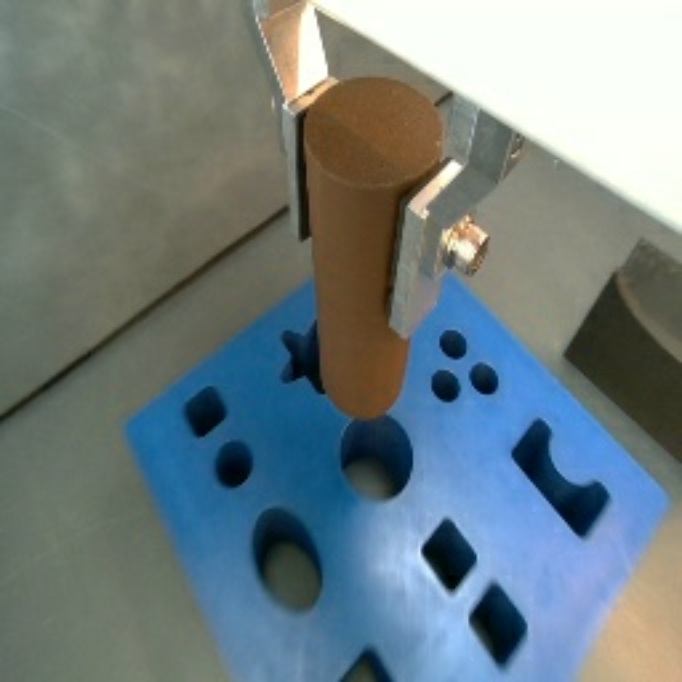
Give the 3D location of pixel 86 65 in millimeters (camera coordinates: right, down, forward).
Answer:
(-188, -160, 315)

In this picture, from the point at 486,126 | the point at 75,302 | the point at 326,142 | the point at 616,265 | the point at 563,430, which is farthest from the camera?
the point at 616,265

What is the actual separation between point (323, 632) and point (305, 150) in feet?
0.555

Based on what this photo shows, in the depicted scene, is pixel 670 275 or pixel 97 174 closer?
pixel 97 174

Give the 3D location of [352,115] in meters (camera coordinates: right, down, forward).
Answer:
(0.006, -0.052, 0.126)

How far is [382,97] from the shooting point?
13.0 centimetres

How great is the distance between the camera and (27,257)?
0.304m

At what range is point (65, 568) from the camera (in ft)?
0.858

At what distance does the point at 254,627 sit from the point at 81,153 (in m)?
0.288

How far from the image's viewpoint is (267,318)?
290 mm

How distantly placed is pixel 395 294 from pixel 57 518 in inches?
10.50

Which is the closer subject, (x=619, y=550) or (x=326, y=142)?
(x=326, y=142)

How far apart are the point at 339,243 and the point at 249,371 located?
0.157m

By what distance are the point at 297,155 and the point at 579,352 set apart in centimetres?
28.9

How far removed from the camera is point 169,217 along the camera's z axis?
1.156 feet

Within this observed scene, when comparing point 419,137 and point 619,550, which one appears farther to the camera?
point 619,550

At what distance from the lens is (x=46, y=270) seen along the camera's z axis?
0.310 metres

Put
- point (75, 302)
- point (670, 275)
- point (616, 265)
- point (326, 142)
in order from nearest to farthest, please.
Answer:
1. point (326, 142)
2. point (75, 302)
3. point (670, 275)
4. point (616, 265)

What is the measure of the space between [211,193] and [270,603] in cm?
26.7

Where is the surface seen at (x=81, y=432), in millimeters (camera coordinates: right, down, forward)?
(-185, 49, 303)

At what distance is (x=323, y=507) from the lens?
0.231 m

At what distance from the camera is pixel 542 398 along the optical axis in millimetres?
266

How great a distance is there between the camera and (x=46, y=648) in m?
0.241
